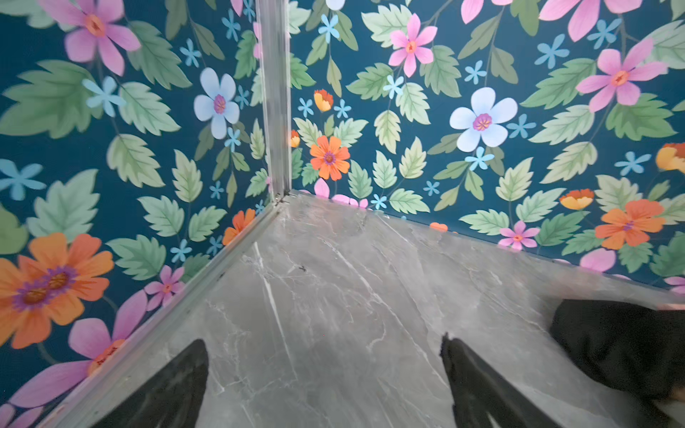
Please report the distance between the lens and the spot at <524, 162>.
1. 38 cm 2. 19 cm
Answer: 1. 38 cm
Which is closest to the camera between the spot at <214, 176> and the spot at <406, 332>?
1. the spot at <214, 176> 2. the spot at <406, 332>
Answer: 2. the spot at <406, 332>
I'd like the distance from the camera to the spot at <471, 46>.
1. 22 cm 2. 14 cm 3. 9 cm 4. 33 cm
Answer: 4. 33 cm
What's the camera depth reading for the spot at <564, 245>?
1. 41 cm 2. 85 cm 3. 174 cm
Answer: 1. 41 cm
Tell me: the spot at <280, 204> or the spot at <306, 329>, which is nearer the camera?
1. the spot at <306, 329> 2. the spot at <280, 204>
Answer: 1. the spot at <306, 329>
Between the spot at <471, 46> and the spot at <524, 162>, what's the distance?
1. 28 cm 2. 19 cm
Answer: 2. 19 cm
